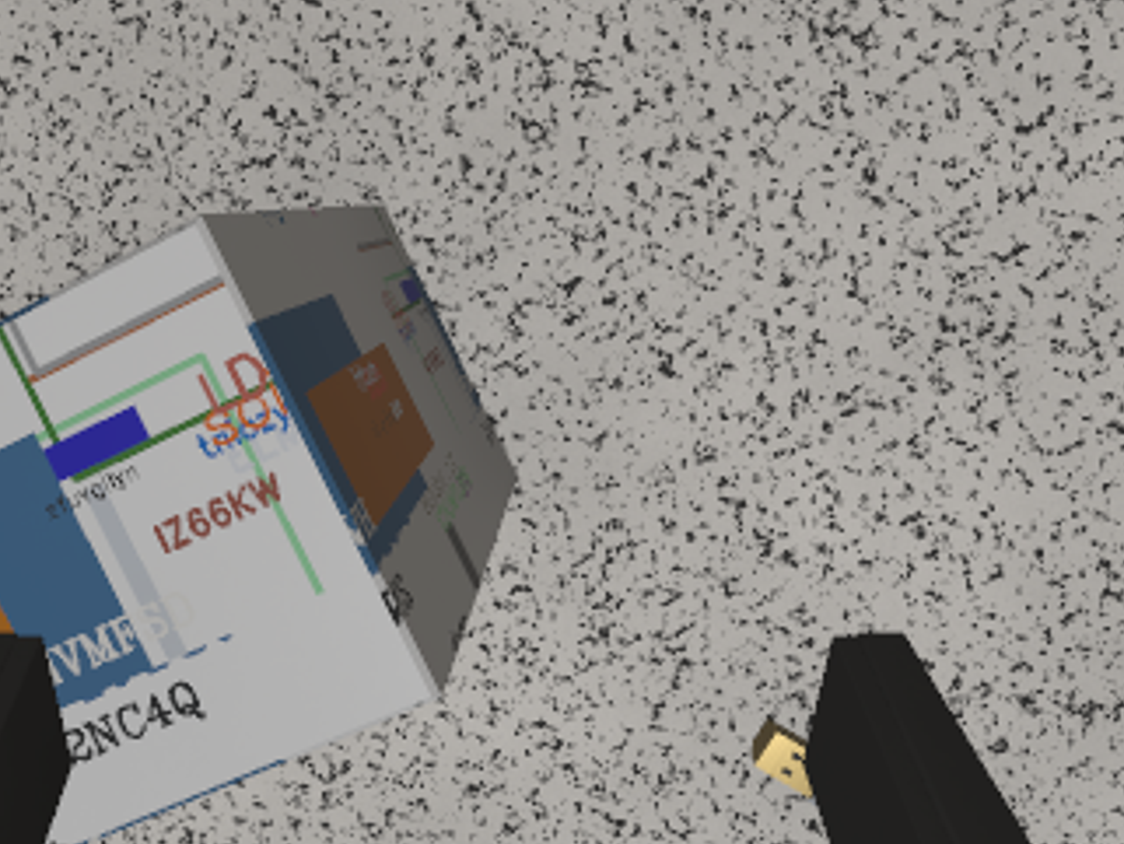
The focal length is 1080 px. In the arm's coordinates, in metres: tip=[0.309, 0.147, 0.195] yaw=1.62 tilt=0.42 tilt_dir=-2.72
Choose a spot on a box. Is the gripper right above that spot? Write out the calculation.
Box: at (145, 513)
Going straight down, the gripper lands at: (525, 450)
Error right in the image ≈ -0.035 m
Error up in the image ≈ 0.014 m, after correcting for the viewing angle (in raw pixels, the point is below the landing spot)
Image right, in the arm's axes = (cos(yaw), sin(yaw)) = (cos(1.62), sin(1.62)) = (-0.049, 0.999)
Image up, in the arm's axes = (-sin(yaw), cos(yaw)) = (-0.999, -0.049)
Move = error right * image right + error up * image up = -0.035 * (-0.049, 0.999) + 0.014 * (-0.999, -0.049) = (-0.012, -0.036) m
New position = tip + move = (0.309, 0.147) + (-0.012, -0.036) = (0.297, 0.111) m
Length of the move = sqrt((-0.012)^2 + (-0.036)^2) = 0.038 m
Lined up (within 0.02 m)? 0.038 >= 0.02, so no
